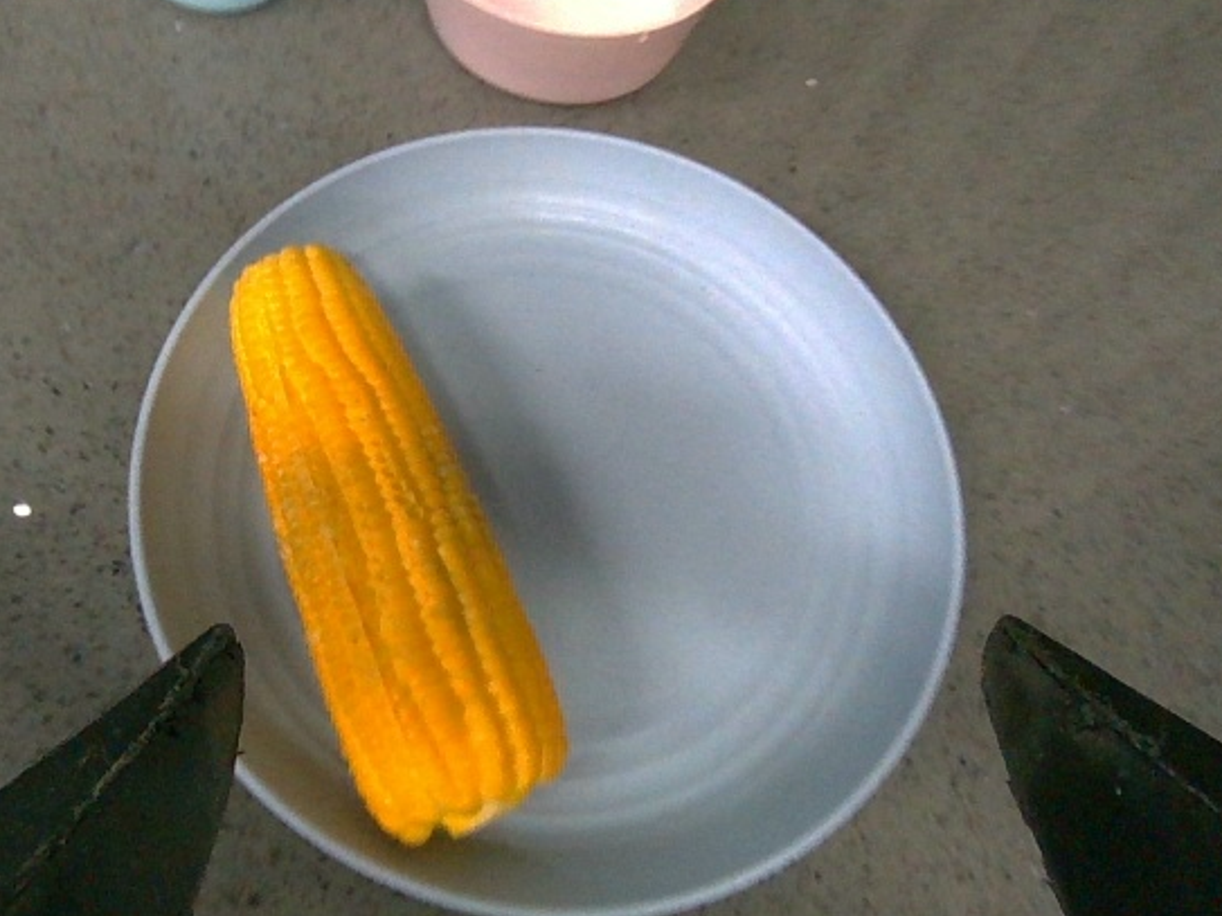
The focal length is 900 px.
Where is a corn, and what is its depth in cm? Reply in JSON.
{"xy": [437, 692], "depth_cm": 19.4}
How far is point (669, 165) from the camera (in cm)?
28.5
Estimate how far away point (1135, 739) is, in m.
0.078
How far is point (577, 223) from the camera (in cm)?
29.4
